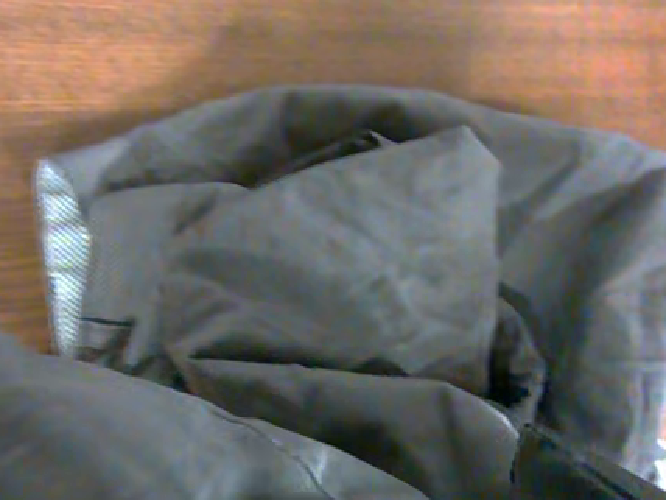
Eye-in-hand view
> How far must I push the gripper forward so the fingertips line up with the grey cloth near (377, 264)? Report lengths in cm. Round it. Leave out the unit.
13
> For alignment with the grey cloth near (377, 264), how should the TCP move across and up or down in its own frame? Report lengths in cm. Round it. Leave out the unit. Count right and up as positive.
(+5, -2)
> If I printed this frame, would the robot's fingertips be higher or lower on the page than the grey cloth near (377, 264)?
lower
